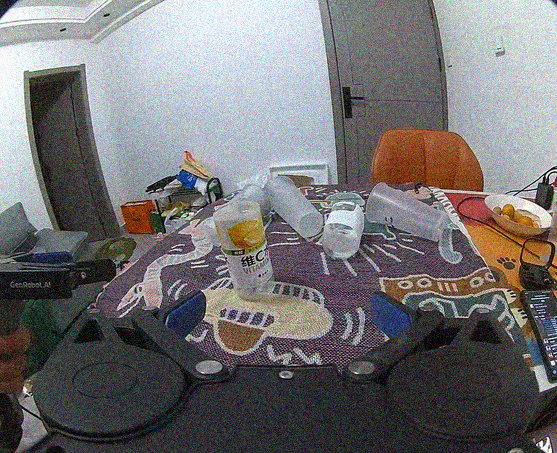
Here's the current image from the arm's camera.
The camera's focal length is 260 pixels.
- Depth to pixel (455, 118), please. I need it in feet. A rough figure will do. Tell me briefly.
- Depth: 4 ft.
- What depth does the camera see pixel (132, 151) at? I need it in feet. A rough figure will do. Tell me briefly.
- 7 ft, roughly.
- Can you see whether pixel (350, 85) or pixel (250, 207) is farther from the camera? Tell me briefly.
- Pixel (350, 85), I'd say.
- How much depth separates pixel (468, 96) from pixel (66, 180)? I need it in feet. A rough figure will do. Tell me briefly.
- by 4 ft
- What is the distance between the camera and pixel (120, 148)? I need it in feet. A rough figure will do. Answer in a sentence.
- I'd estimate 7 ft.
